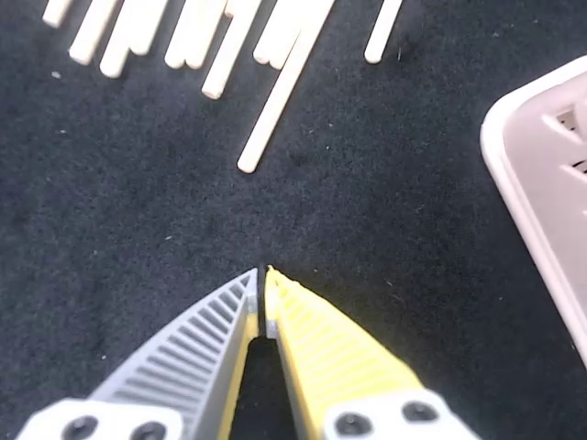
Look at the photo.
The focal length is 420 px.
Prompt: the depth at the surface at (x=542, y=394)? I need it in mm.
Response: 163 mm.

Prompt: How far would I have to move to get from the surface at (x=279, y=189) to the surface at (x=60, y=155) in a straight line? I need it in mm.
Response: 79 mm.

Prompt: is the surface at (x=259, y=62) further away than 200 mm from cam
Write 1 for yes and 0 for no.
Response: 0

